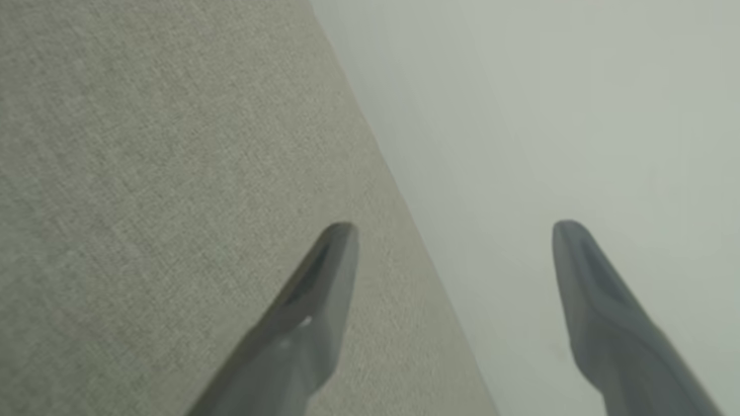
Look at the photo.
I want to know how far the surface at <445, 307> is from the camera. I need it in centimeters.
44.8 cm.
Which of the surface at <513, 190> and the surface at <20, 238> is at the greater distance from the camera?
The surface at <513, 190> is further away.
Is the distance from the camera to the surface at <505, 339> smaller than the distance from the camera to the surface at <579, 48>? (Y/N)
N.
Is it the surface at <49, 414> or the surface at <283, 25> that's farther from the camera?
The surface at <283, 25> is the farther one.
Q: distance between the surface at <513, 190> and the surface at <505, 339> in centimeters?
Roughly 26.6 cm.
